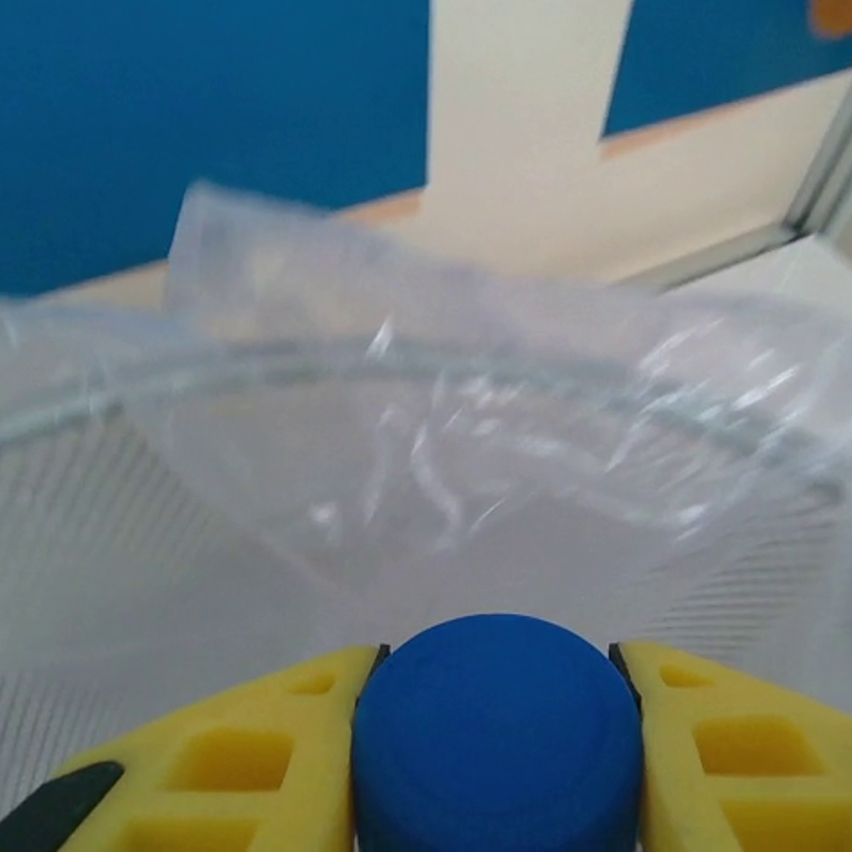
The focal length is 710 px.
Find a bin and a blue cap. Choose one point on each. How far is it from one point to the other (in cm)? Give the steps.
Bin: pixel (18, 584), depth ≈ 12.3 cm
Blue cap: pixel (496, 734), depth ≈ 6.5 cm
Gap in the image plane ≈ 8.3 cm
Depth gap = 12.3 - 6.5 = 5.8 cm
Total distance = √(gap in the image plane² + depth gap²) = √(8.3² + 5.8²) = 10.1 cm
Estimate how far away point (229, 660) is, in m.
0.163
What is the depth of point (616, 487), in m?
0.128
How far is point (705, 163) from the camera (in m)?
0.528
